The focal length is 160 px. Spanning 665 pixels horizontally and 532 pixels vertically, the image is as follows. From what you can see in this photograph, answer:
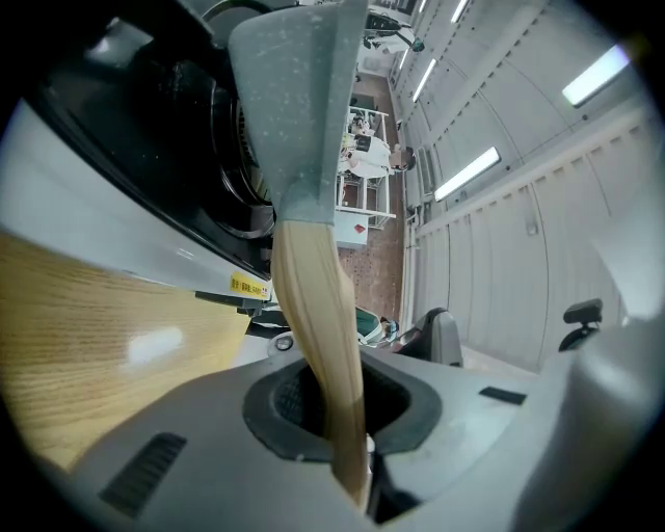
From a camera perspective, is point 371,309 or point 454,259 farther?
point 371,309

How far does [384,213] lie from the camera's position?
2537mm

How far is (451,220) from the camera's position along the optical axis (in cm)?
220.1

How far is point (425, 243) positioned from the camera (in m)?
2.978

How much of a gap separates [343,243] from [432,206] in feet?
6.645

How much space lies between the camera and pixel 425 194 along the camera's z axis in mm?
2622

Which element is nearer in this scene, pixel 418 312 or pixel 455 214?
pixel 455 214

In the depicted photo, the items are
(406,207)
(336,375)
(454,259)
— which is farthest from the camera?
(406,207)

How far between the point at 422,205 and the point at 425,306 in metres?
2.037

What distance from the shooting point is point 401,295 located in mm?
2880

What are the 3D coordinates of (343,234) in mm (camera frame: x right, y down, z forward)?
(141, -513, 2533)

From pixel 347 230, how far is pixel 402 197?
6.016ft

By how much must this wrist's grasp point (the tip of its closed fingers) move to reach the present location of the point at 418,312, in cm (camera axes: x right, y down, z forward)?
(170.6, 91.3, 281.0)

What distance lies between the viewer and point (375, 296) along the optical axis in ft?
9.651

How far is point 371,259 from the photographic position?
3066 mm

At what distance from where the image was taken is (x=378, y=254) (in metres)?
3.095

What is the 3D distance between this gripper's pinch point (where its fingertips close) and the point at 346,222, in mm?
2560

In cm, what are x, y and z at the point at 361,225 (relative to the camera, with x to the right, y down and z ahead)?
(43.9, -66.2, 255.0)

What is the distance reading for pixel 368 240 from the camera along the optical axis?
311.9cm

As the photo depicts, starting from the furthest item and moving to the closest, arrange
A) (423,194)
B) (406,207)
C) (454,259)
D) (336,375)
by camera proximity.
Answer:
(406,207) → (423,194) → (454,259) → (336,375)

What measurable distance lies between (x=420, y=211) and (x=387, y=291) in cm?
179.3

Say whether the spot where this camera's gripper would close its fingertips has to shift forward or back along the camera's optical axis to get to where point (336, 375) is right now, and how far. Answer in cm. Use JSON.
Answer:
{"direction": "back", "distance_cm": 3.8}

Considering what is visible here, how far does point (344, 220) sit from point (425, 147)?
265.2 cm

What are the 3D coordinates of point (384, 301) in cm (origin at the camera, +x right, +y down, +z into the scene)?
(98.3, 71.7, 294.0)

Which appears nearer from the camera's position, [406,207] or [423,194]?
[423,194]

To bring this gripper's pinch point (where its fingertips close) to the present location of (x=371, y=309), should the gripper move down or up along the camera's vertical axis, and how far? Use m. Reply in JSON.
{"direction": "down", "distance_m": 0.787}

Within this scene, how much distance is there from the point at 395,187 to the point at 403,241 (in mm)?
1323
